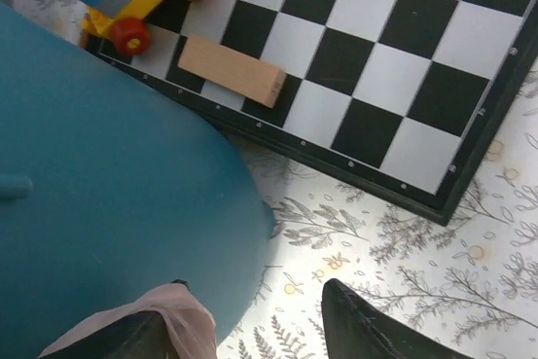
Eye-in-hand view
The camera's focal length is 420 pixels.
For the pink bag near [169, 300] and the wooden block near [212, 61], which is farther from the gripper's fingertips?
The wooden block

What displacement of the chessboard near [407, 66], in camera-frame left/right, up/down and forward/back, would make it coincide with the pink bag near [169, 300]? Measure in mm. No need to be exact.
Left 115mm, down 120mm, back 135mm

